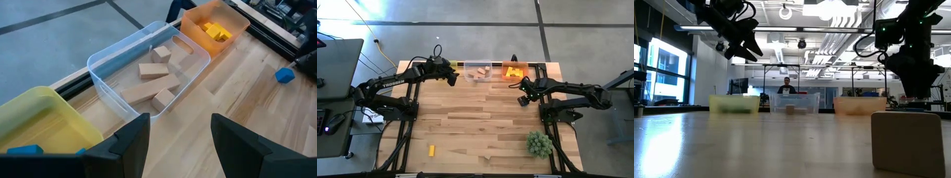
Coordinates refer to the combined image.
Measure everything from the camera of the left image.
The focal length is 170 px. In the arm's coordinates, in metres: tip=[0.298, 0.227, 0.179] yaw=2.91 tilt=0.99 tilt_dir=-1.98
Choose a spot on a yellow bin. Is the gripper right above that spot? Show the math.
Yellow bin: at (47, 122)
Spot straight below the gripper: (144, 173)
Gap right in the picture: about -0.158 m
Gap up in the picture: about 0.065 m
Picture right, in the arm's axes = (cos(yaw), sin(yaw)) = (cos(2.91), sin(2.91)) = (-0.973, 0.230)
Picture up, in the arm's axes = (-sin(yaw), cos(yaw)) = (-0.230, -0.973)
Move = gap right * picture right + gap up * picture up = -0.158 * (-0.973, 0.230) + 0.065 * (-0.230, -0.973) = (0.139, -0.100) m
Goal = tip + move = (0.298, 0.227) + (0.139, -0.100) = (0.437, 0.127) m
Length of the move = sqrt(0.139^2 + (-0.100)^2) = 0.171 m
Lined up (within 0.02 m)? 0.171 >= 0.02, so no
